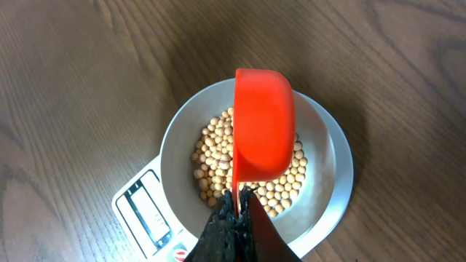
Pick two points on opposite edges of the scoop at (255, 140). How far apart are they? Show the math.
Physical size ≈ 2.7 cm
Edges: (233, 140), (293, 141)
Apparent size = √((293 - 233)² + (141 - 140)²) = 60 px
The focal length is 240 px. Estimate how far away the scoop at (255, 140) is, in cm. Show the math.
Depth = focal length × physical size / apparent size = 240 × 2.7 / 60 = 10.8 cm
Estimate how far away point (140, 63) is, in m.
0.298
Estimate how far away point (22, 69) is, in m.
0.332
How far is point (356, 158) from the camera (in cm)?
22.5
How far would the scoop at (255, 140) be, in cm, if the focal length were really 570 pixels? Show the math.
Depth = focal length × physical size / apparent size = 570 × 2.7 / 60 = 25.6 cm
